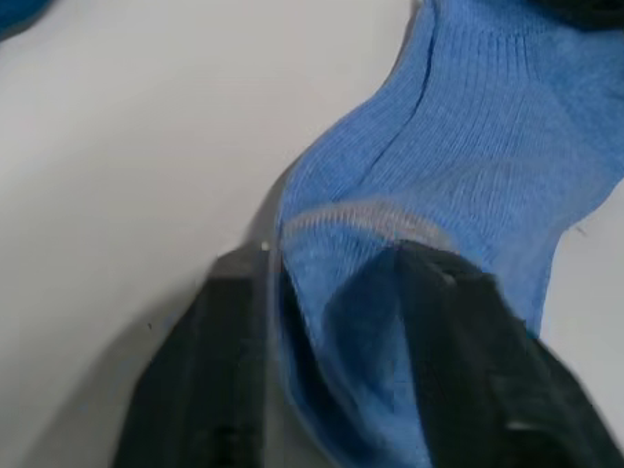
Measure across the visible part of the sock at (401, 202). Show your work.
Real span: about 7.2 cm
Edge pixels: (309, 150), (546, 285)
Span in pixels = sqrt((546 - 309)^2 + (285 - 150)^2) = 273 px
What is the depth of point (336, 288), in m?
0.104
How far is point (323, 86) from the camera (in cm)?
17.2
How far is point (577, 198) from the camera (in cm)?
16.7
